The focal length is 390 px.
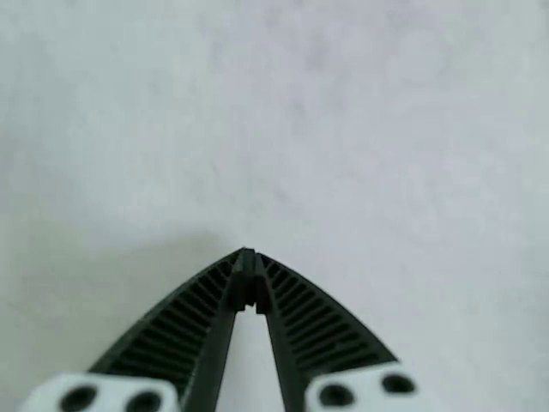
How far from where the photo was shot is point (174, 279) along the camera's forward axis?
142 millimetres

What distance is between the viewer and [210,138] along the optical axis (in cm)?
15.1

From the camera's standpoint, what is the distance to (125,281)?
142mm

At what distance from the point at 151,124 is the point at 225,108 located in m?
0.03

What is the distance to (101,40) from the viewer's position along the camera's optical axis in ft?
0.51

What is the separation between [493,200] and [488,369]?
6.3 centimetres

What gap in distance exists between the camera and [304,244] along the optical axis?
14.6 cm

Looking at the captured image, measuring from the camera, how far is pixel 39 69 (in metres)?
0.15

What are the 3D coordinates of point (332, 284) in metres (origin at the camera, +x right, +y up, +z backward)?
(0.021, -0.029, -0.144)

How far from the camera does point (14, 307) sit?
0.14 metres

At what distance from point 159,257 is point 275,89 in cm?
7.9

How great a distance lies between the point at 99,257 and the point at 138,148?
1.69 inches

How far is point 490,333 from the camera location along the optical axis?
14.4 centimetres

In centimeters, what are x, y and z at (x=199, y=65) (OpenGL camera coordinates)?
(-3.0, 5.6, -15.5)

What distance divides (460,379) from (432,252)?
46mm

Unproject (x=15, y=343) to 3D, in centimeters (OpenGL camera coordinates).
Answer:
(-9.1, -4.9, -13.6)

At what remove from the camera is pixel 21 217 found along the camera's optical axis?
144 mm

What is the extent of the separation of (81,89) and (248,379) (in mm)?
128
